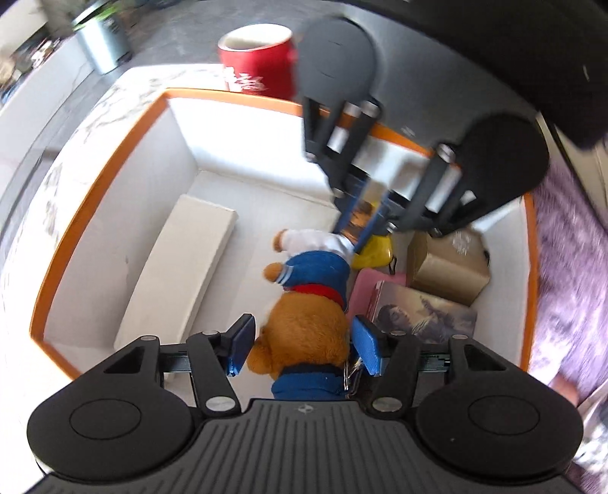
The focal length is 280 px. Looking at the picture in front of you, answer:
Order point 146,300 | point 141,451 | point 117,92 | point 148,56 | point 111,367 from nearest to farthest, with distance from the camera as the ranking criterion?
point 141,451 → point 111,367 → point 146,300 → point 117,92 → point 148,56

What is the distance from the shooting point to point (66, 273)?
14.6 cm

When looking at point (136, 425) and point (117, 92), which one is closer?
point (136, 425)

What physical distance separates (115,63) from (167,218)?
158.9 cm

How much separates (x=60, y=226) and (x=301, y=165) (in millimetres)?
298

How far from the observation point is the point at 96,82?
1027 millimetres

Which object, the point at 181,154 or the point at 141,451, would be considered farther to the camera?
the point at 181,154

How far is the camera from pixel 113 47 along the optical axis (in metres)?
0.946

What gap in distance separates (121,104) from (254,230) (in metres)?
0.326

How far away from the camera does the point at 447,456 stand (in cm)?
3.9

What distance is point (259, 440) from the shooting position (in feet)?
0.153

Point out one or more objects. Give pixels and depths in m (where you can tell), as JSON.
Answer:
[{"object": "picture book", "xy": [422, 315]}, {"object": "orange-rimmed box", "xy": [99, 179]}, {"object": "long white block", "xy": [179, 270], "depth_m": 0.226}, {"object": "red mug", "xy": [258, 65]}, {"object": "pink case", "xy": [361, 293], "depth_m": 0.217}, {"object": "tan carton", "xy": [445, 270]}]

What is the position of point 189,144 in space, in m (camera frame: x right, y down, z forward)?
(-0.108, -0.102, 0.239)

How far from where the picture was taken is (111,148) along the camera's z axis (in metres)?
0.289

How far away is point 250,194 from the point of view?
25.4cm

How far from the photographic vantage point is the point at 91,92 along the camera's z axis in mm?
992

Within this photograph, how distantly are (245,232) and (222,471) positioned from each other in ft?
0.706

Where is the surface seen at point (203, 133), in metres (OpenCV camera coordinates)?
(-0.095, -0.113, 0.237)
